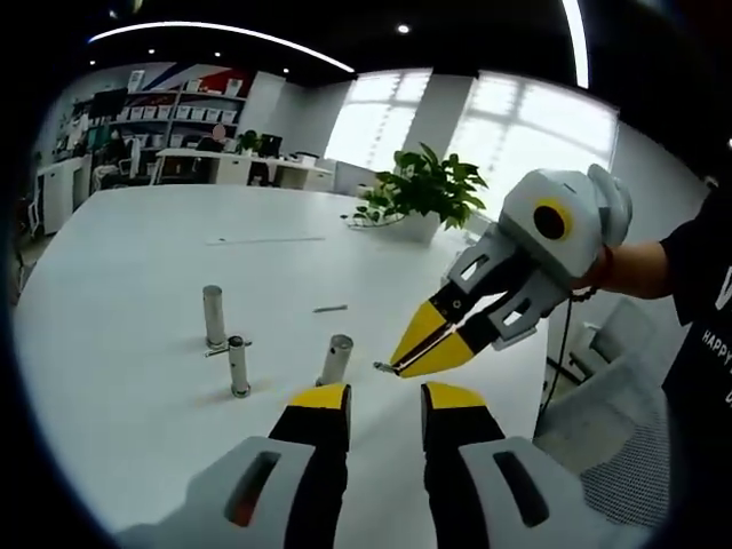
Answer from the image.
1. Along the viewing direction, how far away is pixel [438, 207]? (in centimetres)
about 77.9cm
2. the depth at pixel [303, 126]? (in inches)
about 177.8in
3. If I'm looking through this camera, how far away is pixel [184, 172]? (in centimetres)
about 290.6cm
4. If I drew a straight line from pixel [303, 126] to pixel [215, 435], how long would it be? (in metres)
about 5.887m
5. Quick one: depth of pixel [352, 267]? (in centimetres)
about 49.5cm
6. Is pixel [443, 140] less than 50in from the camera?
nope
